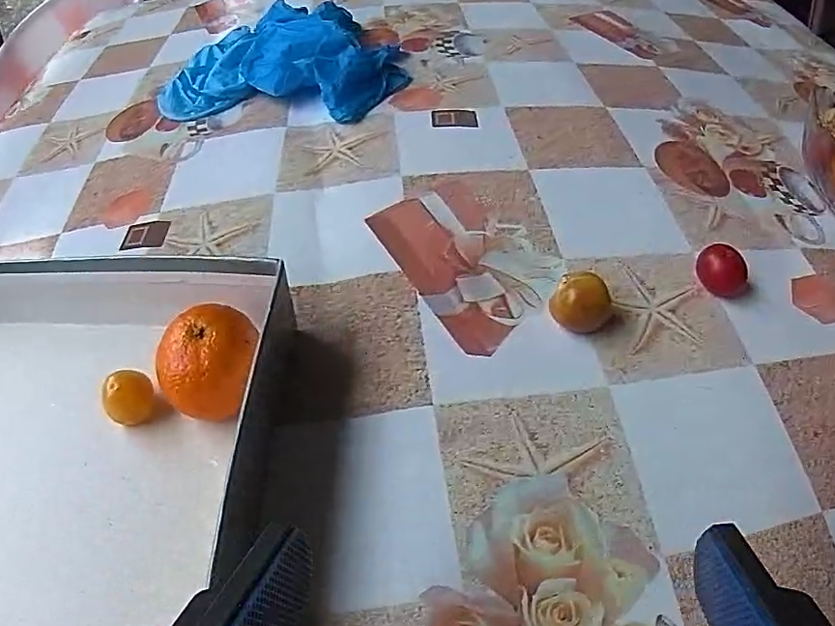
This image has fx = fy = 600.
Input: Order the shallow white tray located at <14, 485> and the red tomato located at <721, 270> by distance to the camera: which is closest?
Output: That's the shallow white tray.
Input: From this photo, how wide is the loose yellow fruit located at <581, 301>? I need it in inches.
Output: The loose yellow fruit located at <581, 301>: about 0.9 inches.
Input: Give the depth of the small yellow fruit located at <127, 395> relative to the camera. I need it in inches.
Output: The depth is 6.9 inches.
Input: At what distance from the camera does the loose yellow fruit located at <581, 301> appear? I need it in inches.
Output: 8.6 inches, roughly.
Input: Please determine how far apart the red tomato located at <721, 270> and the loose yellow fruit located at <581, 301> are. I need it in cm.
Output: The distance is about 6.9 centimeters.
